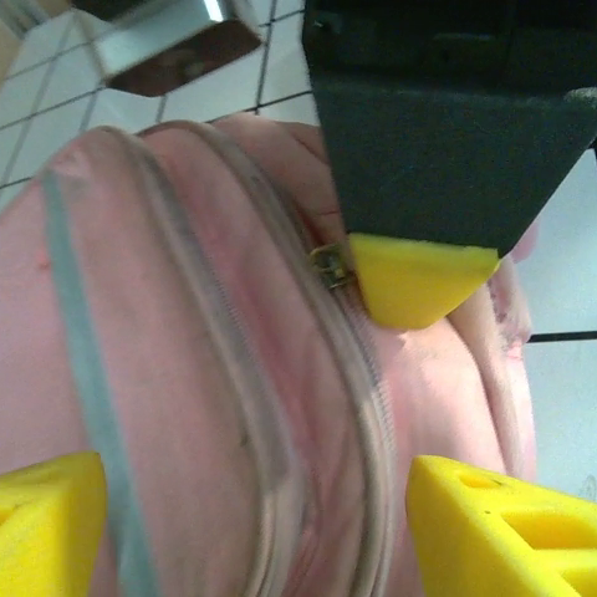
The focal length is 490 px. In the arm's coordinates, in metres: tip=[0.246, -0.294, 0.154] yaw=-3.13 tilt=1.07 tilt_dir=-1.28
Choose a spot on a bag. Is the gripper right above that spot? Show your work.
Bag: pixel (204, 220)
Spot straight below the gripper: (333, 511)
Gap right in the picture ≈ -0.035 m
Gap up in the picture ≈ 0.099 m
Picture right, in the arm's axes = (cos(yaw), sin(yaw)) = (cos(-3.13), sin(-3.13)) = (-1.000, -0.012)
Picture up, in the arm's axes = (-sin(yaw), cos(yaw)) = (0.012, -1.000)
Move = gap right * picture right + gap up * picture up = -0.035 * (-1.000, -0.012) + 0.099 * (0.012, -1.000) = (0.036, -0.099) m
New position = tip + move = (0.246, -0.294) + (0.036, -0.099) = (0.282, -0.393) m
Length of the move = sqrt(0.036^2 + (-0.099)^2) = 0.105 m
Lined up (within 0.02 m)? 0.105 >= 0.02, so no
